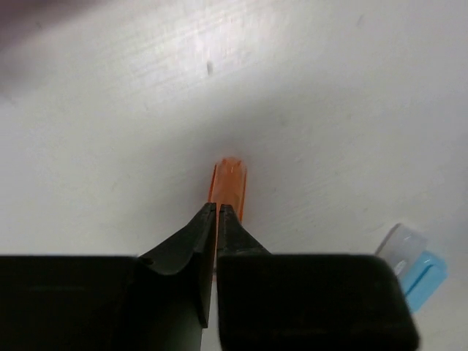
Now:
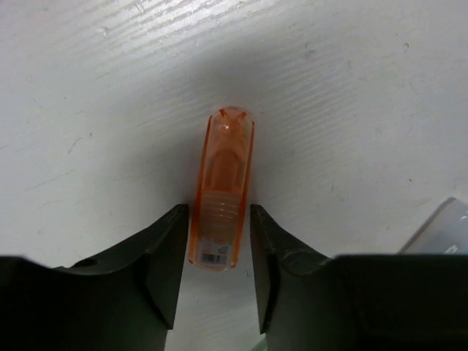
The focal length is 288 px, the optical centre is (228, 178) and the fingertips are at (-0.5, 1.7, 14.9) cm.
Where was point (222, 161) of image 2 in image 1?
[224, 197]
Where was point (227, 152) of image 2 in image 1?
[227, 190]
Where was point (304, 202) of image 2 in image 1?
[286, 227]
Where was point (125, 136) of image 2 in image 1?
[152, 179]
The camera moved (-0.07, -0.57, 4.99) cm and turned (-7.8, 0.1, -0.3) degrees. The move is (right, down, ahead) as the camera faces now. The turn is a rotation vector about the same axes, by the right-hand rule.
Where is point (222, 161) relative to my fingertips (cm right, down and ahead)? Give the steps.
Match in image 1: (224, 197)
Lens distortion: small
With the camera's turn undone = (224, 197) rotated by (7.8, -0.1, 0.3) degrees = (223, 158)
Shift in y = 158 − 161 = -3 px, too small to triangulate
Depth ≈ 13.1 cm
Right of the camera = (x − centre x) × depth / focal length = (222 − 228) × 13.1 / 288 = -0.3 cm
Down from the camera = (y − centre y) × depth / focal length = (161 − 178) × 13.1 / 288 = -0.8 cm
Offset = (right, down, depth) − fingertips = (-0.3, -0.8, 13.1) − (-0.5, 1.7, 14.9) = (0.2, -2.5, -1.8) cm
Between the fingers? no
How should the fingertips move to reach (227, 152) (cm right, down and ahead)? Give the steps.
Match in image 1: (227, 190)
Lens distortion: small
With the camera's turn undone = (227, 190) rotated by (7.8, -0.1, 0.3) degrees = (227, 151)
Shift in y = 151 − 152 = -1 px, too small to triangulate
Depth ≈ 13.0 cm
Right of the camera = (x − centre x) × depth / focal length = (227 − 228) × 13.0 / 288 = 0.0 cm
Down from the camera = (y − centre y) × depth / focal length = (152 − 178) × 13.0 / 288 = -1.2 cm
Offset = (right, down, depth) − fingertips = (0.0, -1.2, 13.0) − (-0.5, 1.7, 14.9) = (0.5, -2.9, -1.9) cm
Between the fingers? no
